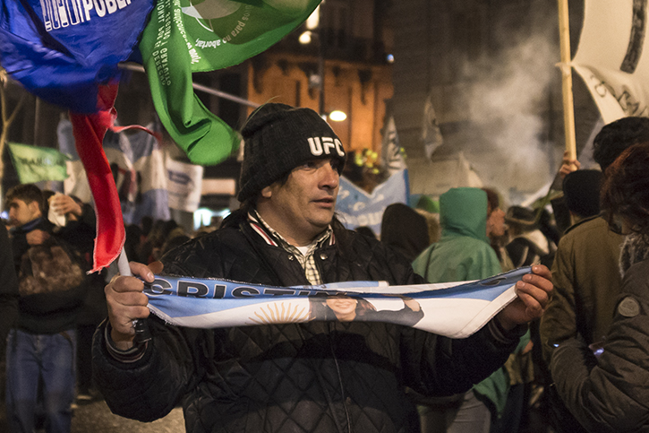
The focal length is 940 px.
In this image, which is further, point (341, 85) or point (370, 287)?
point (341, 85)

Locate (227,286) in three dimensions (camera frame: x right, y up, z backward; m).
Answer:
(-0.25, -0.18, -2.49)

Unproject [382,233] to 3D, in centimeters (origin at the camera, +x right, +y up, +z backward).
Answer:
(42, -12, -675)

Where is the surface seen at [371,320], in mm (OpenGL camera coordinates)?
(126, -278, -2549)

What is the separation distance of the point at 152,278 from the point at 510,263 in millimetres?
5546

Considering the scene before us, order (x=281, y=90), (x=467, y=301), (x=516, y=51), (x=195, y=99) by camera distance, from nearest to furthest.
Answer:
(x=467, y=301), (x=195, y=99), (x=516, y=51), (x=281, y=90)

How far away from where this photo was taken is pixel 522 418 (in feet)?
28.6

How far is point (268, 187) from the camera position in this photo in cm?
280

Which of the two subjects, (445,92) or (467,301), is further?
(445,92)

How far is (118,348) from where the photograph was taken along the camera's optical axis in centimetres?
234

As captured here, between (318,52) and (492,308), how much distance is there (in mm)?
33458

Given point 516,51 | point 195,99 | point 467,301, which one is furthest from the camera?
point 516,51

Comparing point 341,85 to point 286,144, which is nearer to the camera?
point 286,144

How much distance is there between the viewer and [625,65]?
626cm

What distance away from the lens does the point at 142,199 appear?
566 inches

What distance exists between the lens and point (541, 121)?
22.1 metres

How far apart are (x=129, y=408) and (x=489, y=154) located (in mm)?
21483

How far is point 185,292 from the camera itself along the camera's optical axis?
247 centimetres

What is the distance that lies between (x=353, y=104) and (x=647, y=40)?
32304 millimetres

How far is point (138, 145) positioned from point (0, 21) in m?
11.2

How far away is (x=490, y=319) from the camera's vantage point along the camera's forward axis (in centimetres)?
256

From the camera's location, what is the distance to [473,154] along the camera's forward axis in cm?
2362

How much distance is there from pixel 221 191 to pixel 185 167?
52.4 feet
